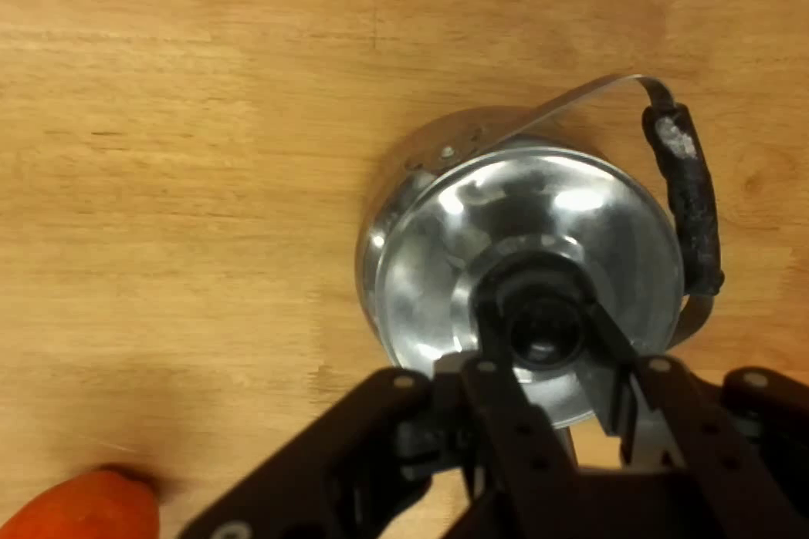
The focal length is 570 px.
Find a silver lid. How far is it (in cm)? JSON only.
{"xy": [537, 197], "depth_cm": 16.5}
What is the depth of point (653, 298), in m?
0.180
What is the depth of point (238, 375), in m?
0.298
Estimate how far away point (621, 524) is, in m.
0.082
